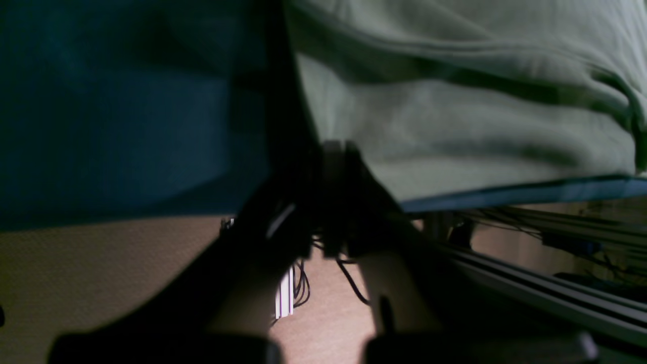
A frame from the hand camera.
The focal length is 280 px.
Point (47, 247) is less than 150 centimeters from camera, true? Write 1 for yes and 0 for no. 1
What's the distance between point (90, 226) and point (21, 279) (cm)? about 17.6 centimeters
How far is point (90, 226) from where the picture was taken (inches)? about 25.9 inches
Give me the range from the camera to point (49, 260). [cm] about 62.9 centimeters
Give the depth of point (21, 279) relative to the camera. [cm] about 61.0 centimeters
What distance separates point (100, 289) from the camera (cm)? about 67.4 centimeters
